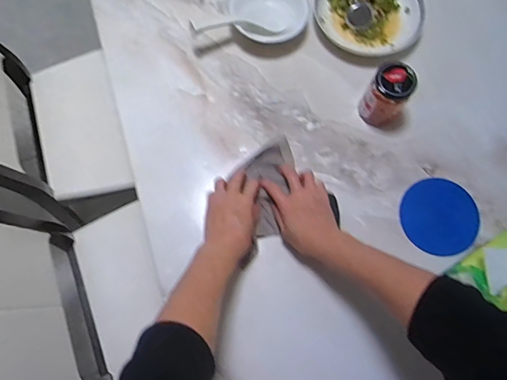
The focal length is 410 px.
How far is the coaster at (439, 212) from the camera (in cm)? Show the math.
Opposite edges: (399, 217), (480, 217)
True size ≈ 13.3 cm
Apparent size = 480 - 399 = 81 px
Distance = focal length * true size / apparent size = 410 * 13.3 / 81 = 67.3 cm
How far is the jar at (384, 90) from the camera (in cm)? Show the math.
Opposite edges: (405, 64), (368, 124)
True size ≈ 11.7 cm
Apparent size = sqrt((405 - 368)^2 + (124 - 64)^2) = 70 px
Distance = focal length * true size / apparent size = 410 * 11.7 / 70 = 68.5 cm
